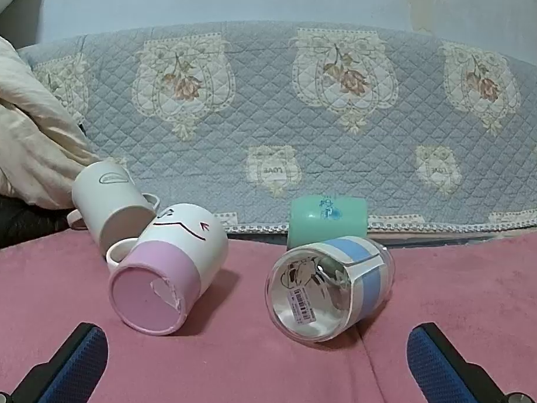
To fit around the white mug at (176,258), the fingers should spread 6.3 cm.
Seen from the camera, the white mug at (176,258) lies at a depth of 25.4 cm.
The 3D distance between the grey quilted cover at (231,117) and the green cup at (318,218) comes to 28.6 cm.
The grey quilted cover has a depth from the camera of 59.7 cm.
